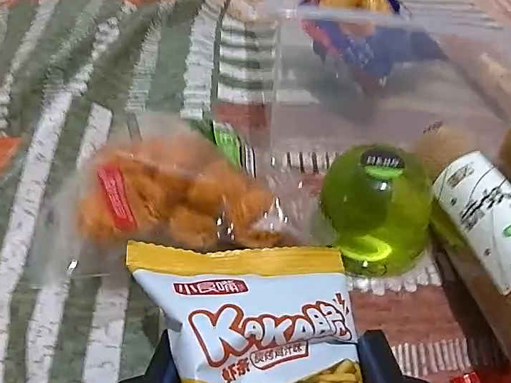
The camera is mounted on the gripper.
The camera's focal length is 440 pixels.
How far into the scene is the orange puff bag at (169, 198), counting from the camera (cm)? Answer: 14.7
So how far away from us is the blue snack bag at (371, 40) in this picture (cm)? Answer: 15.7
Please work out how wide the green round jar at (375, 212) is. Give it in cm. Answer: 4.1
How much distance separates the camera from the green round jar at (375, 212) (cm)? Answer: 15.3
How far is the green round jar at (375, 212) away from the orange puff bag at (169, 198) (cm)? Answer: 7.2
